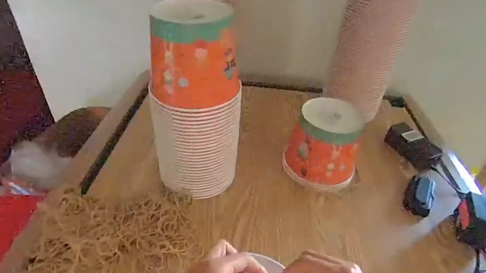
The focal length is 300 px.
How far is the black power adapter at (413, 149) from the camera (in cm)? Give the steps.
Opposite edges: (389, 127), (435, 164)
Real size ≈ 15.1 cm
Size in the image = sqrt((435 - 389)^2 + (164 - 127)^2) = 59 px
Depth = focal length * real size / size in the image = 300 * 15.1 / 59 = 76.8 cm
